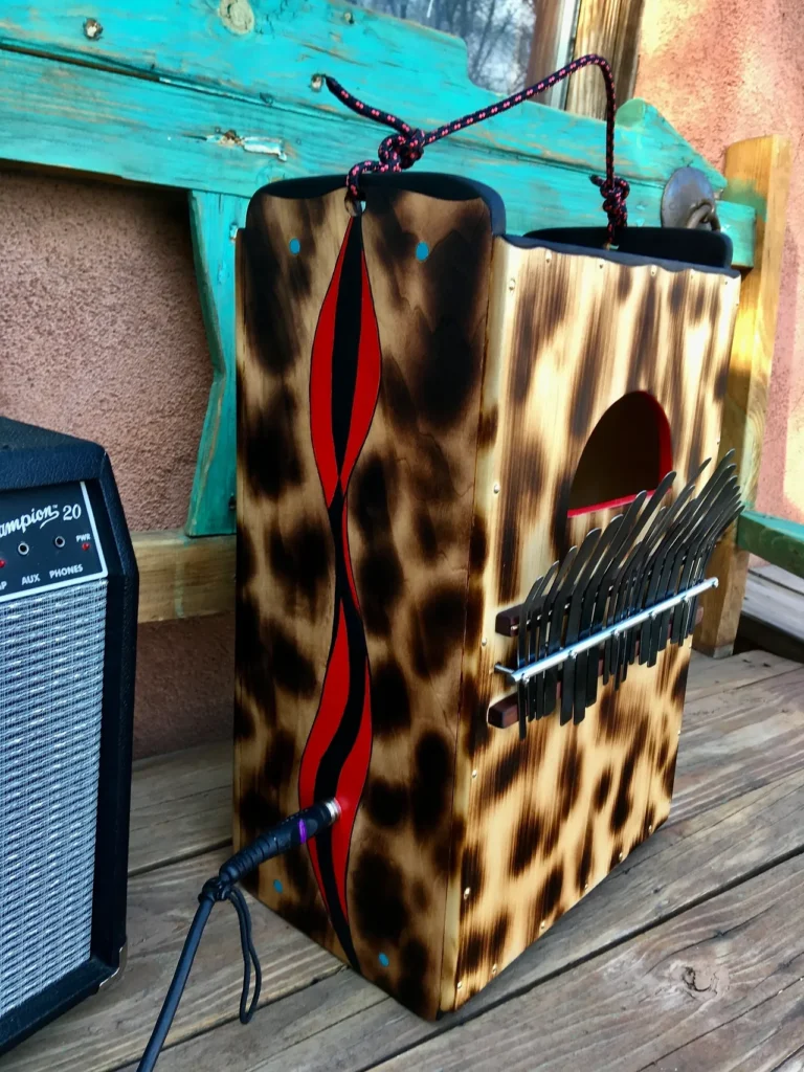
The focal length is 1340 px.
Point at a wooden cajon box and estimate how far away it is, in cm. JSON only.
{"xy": [434, 548], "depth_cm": 80.4}
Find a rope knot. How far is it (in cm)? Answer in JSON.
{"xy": [613, 202], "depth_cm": 103.1}
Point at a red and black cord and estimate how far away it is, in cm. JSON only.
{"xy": [419, 140], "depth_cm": 83.5}
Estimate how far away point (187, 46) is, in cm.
98.2
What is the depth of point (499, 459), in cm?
77.6
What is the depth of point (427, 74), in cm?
111.7
